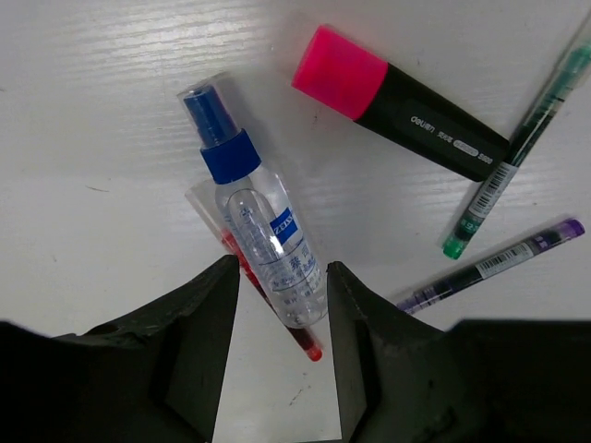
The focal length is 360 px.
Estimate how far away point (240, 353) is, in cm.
24.8
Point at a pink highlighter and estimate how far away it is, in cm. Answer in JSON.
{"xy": [339, 73], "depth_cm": 14.5}
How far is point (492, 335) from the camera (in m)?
0.033
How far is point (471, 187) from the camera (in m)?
0.189
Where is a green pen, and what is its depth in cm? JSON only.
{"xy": [571, 73], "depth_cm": 15.7}
